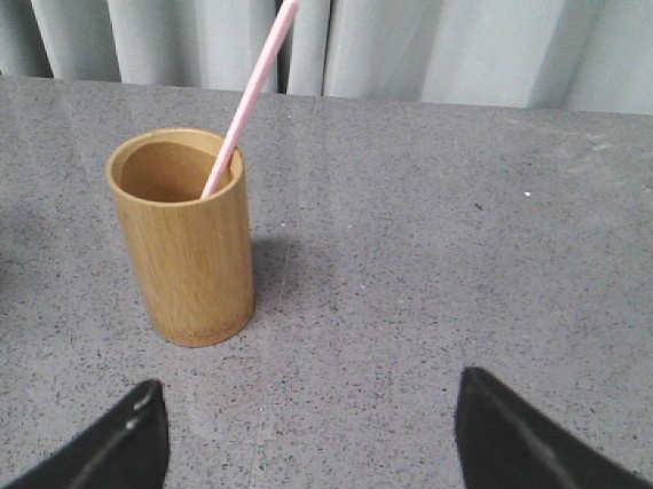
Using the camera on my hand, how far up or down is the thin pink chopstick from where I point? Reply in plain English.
0.084 m up in the tool frame.
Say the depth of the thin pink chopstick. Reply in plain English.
Maybe 0.307 m.
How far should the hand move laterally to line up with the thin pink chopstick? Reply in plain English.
From here, 0.019 m left.
